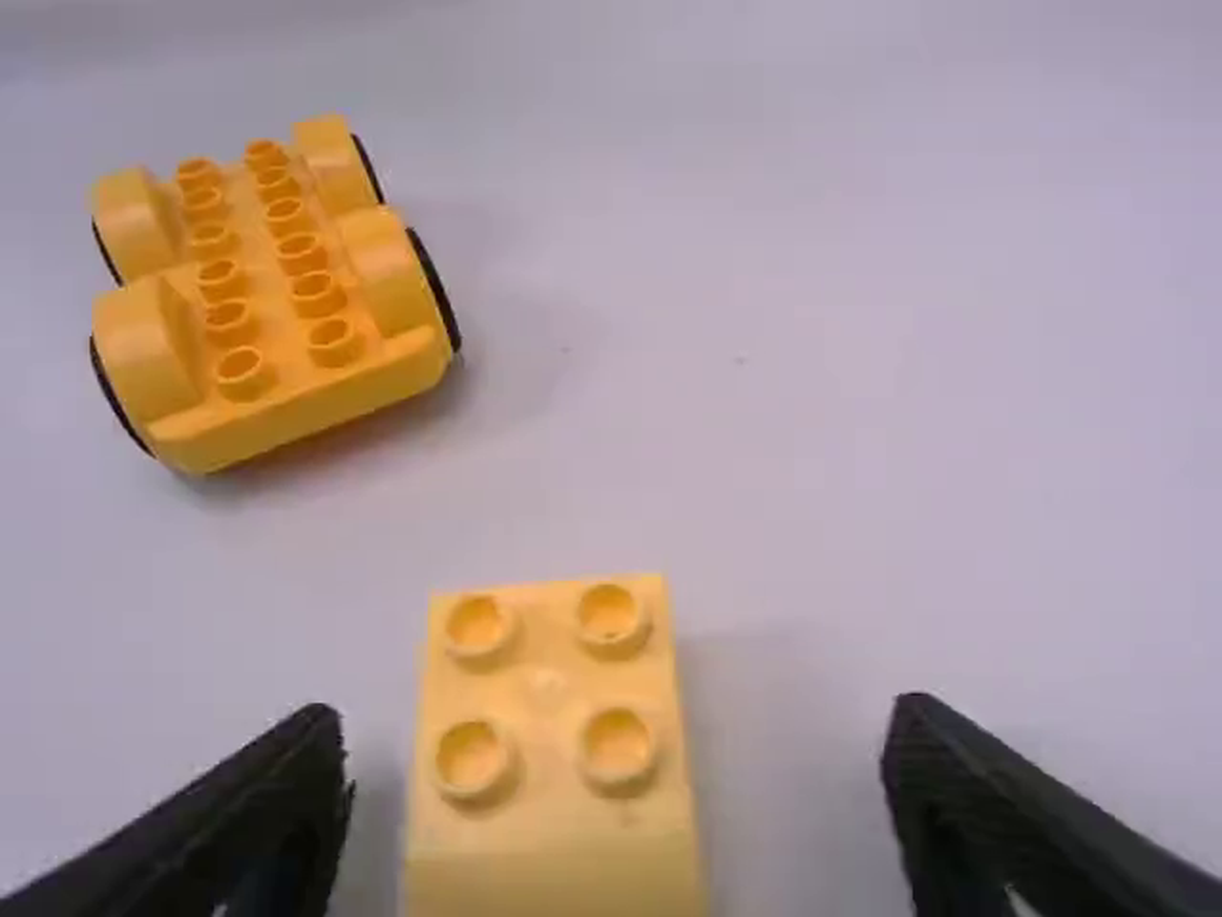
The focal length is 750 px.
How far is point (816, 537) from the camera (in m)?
0.126
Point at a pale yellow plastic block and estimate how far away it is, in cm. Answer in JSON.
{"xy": [548, 793], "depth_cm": 8.1}
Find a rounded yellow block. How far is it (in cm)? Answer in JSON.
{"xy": [134, 220], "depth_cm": 15.3}
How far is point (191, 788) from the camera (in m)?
0.070
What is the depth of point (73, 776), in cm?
11.0
